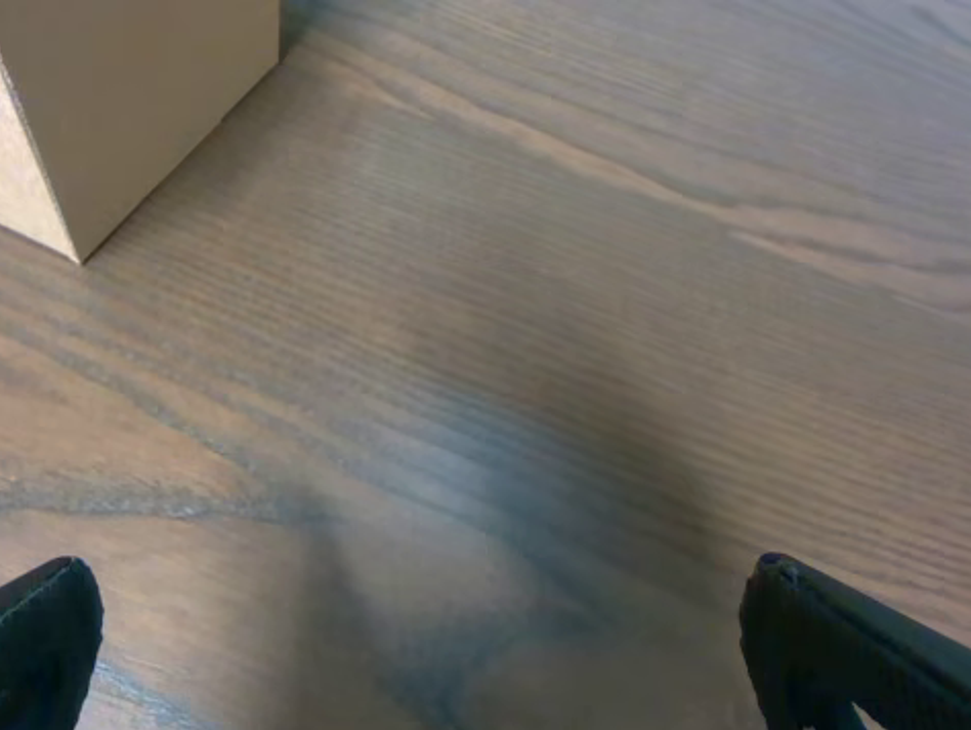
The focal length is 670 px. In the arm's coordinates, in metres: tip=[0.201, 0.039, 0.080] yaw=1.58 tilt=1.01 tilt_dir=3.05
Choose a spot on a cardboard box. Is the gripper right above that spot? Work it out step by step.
Cardboard box: at (31, 103)
Where the gripper would land: (355, 693)
Offset right in the image ≈ -0.099 m
Offset up in the image ≈ 0.129 m
Image right, in the arm's axes = (cos(yaw), sin(yaw)) = (cos(1.58), sin(1.58)) = (-0.009, 1.000)
Image up, in the arm's axes = (-sin(yaw), cos(yaw)) = (-1.000, -0.009)
Move = offset right × image right + offset up × image up = -0.099 × (-0.009, 1.000) + 0.129 × (-1.000, -0.009) = (-0.128, -0.100) m
New position = tip + move = (0.201, 0.039) + (-0.128, -0.100) = (0.073, -0.061) m
Length of the move = √((-0.128)² + (-0.100)²) = 0.162 m
Lined up (within 0.02 m)? 0.162 ≥ 0.02, so no
